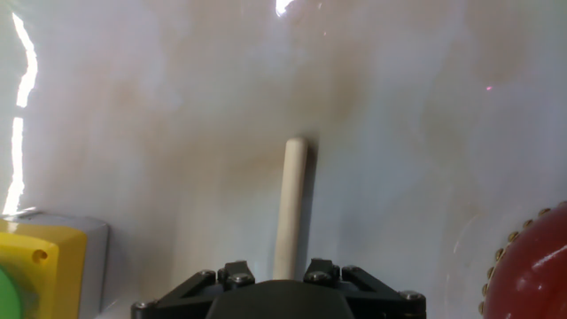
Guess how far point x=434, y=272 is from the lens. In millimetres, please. 286 mm
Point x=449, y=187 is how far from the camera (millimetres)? 285 mm
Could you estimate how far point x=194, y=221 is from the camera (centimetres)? 28.8 cm
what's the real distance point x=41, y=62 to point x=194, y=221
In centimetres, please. 15.7 cm
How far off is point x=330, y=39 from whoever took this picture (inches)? 11.2 in
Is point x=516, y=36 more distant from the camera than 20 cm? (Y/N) Y
